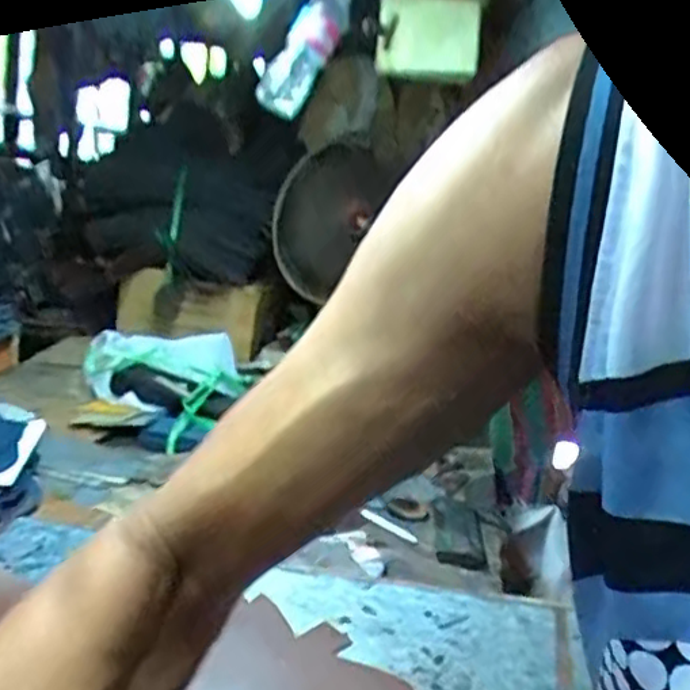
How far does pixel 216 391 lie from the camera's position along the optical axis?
1.192m

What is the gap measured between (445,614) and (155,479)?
0.463 meters

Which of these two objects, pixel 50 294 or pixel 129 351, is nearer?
pixel 129 351

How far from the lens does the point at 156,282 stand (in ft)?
4.955

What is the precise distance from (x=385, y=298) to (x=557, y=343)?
64 millimetres

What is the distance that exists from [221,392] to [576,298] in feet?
3.222

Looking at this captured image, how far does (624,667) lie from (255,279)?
1.235m

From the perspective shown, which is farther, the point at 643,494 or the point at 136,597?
the point at 136,597

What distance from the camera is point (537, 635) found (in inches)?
25.52

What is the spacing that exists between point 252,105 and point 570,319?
181.8cm

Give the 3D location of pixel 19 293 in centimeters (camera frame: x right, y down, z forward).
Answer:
(-66.9, -10.6, 157.3)

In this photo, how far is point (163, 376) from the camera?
120.9 centimetres

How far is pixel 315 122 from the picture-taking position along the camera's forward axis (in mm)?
1410

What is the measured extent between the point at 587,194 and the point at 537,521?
1.117 m

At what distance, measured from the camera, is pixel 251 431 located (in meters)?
0.318

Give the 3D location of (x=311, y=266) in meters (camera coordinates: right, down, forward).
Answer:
(-0.069, -0.161, 1.562)

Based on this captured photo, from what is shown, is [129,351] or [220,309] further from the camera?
[220,309]

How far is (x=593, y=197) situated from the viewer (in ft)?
0.818

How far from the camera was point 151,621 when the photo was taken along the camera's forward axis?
0.314 meters

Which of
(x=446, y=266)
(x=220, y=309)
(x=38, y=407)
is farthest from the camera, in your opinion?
(x=220, y=309)

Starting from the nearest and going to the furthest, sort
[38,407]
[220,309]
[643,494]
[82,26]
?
[643,494]
[38,407]
[220,309]
[82,26]

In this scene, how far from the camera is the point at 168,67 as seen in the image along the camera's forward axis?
1.697 m

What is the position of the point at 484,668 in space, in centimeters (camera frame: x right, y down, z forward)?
(11.2, 26.0, 60.8)
